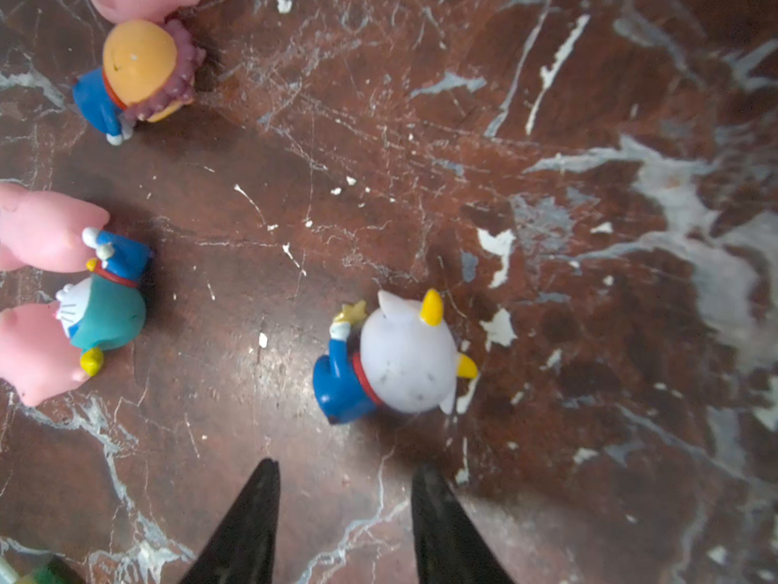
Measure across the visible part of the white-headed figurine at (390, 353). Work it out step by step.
True size ≈ 4.1 cm
Edge pixels: (317, 361), (456, 347)
Size in pixels = √((456 - 317)² + (361 - 347)²) = 140 px
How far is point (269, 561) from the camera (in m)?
0.088
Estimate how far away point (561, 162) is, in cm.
10.1
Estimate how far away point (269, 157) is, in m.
0.130
